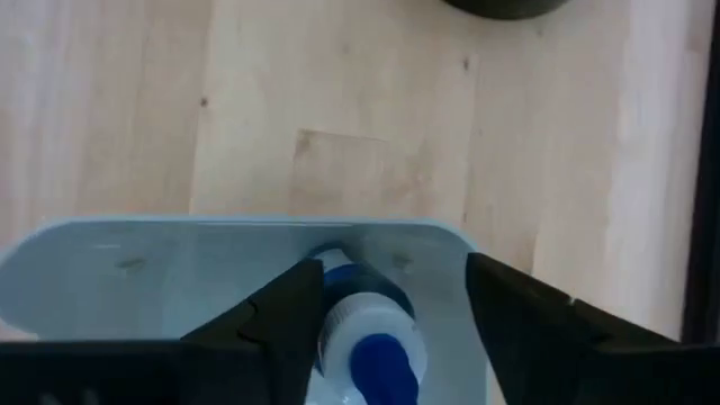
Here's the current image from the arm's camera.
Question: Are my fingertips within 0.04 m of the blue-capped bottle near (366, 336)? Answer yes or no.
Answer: yes

